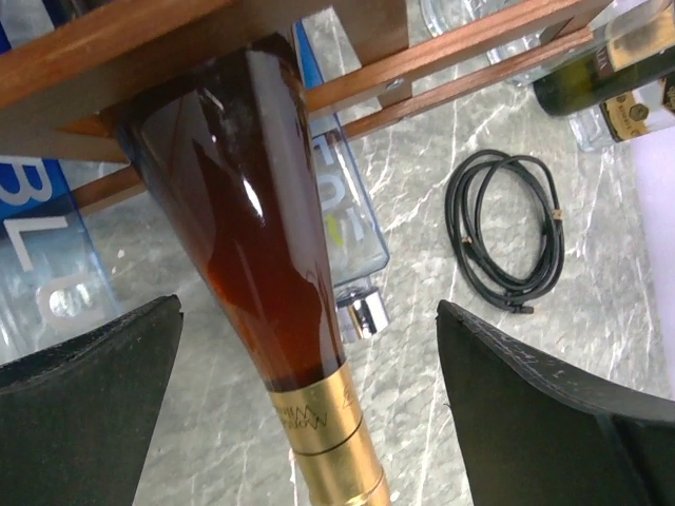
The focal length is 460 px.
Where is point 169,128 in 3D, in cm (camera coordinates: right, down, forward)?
(-5.0, -3.7, 13.4)

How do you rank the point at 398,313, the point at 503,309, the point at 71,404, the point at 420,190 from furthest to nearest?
the point at 503,309, the point at 420,190, the point at 398,313, the point at 71,404

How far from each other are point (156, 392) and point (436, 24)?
44.5 centimetres

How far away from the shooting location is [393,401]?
0.357 metres

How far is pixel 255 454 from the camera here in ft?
0.943

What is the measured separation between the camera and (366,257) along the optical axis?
0.764ft

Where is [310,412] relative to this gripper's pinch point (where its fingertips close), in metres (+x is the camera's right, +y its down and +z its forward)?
(0.001, 0.035, 0.002)

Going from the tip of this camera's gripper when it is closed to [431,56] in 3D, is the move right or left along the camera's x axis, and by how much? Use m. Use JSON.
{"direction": "right", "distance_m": 0.046}

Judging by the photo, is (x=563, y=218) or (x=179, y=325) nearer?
(x=179, y=325)

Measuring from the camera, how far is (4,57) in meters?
0.082

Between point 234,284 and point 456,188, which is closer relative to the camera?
point 234,284

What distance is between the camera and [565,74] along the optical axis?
0.512 metres

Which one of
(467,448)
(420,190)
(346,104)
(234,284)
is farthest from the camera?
(420,190)

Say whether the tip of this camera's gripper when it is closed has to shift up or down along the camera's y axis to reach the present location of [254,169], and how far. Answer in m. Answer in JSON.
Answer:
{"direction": "up", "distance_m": 0.044}

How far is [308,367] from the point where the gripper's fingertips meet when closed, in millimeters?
19

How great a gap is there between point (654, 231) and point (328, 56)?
58.8 cm

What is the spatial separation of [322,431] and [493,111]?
1.423ft

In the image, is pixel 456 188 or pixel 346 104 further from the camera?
pixel 456 188

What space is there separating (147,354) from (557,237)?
0.466 metres

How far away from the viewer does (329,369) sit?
0.154 m

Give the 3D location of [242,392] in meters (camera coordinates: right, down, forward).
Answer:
(-0.061, 0.089, 0.289)

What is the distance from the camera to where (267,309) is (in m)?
0.146

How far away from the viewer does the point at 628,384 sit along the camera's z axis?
57.0 centimetres

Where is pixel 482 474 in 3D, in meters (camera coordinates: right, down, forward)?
(0.034, 0.052, 0.106)

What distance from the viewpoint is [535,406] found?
0.262ft

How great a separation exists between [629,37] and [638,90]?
0.080m

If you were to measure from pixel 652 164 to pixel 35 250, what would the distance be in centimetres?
81.2
